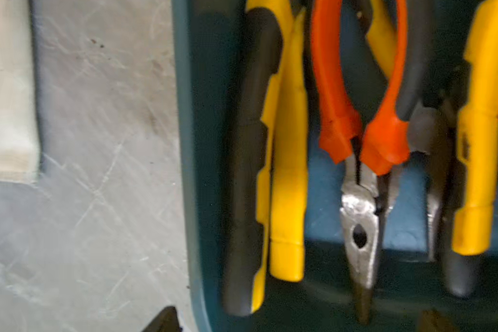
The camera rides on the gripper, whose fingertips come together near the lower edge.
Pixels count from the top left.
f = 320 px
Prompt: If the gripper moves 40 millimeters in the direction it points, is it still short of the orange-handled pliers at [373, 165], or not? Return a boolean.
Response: True

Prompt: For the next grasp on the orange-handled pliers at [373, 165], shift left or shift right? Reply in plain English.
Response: Measured against the claw, the orange-handled pliers at [373, 165] lies right.

